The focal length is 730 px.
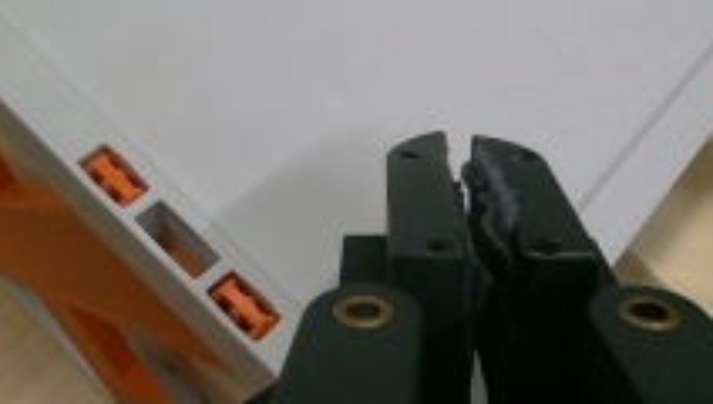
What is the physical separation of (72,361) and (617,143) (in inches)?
8.06

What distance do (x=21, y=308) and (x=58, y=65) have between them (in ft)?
0.571

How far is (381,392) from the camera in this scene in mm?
62

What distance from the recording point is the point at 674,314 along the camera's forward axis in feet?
0.232

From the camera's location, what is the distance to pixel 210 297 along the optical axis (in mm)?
99

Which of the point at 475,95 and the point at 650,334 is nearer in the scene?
the point at 650,334

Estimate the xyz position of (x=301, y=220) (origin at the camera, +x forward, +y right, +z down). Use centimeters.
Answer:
(11.1, -0.8, 0.3)

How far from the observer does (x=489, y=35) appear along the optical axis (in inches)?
5.38

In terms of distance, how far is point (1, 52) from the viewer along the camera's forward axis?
110 millimetres

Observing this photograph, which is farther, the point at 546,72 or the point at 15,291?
the point at 15,291

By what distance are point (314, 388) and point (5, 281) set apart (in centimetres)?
23.1

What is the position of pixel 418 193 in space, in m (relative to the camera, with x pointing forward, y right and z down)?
(0.089, 0.008, -0.001)

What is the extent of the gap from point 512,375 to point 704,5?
0.111 meters

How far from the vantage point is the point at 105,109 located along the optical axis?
113mm

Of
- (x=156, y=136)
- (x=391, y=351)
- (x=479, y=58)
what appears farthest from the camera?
(x=479, y=58)

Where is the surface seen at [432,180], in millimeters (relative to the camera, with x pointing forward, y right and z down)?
(91, 10, -3)

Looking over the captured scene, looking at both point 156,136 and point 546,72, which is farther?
point 546,72

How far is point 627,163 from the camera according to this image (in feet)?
0.413

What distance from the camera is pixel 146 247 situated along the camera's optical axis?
10.1cm

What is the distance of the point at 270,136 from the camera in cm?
11.7

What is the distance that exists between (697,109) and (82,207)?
11.0 centimetres

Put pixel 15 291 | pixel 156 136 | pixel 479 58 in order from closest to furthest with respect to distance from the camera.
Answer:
pixel 156 136
pixel 479 58
pixel 15 291

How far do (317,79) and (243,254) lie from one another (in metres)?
0.037
